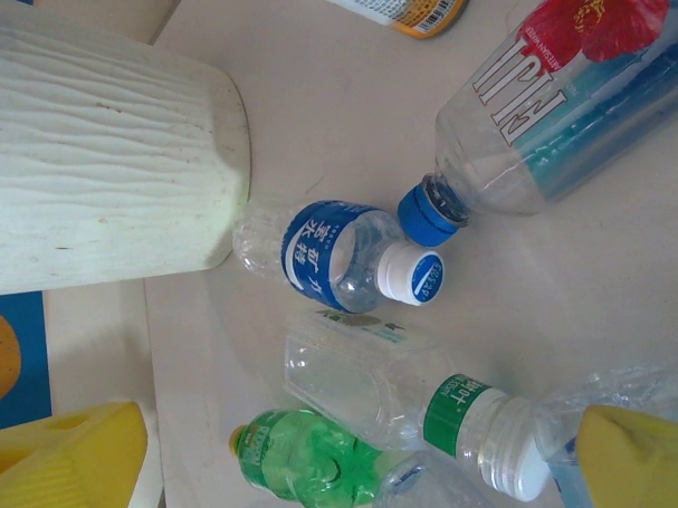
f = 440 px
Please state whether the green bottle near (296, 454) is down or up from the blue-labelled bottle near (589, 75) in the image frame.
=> down
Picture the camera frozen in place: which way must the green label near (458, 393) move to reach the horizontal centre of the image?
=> left
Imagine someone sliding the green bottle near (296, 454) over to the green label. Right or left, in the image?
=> right
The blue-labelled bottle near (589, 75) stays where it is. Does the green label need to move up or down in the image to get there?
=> up
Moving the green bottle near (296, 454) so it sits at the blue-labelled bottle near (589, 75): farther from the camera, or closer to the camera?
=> closer
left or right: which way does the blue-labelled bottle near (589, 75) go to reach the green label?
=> left
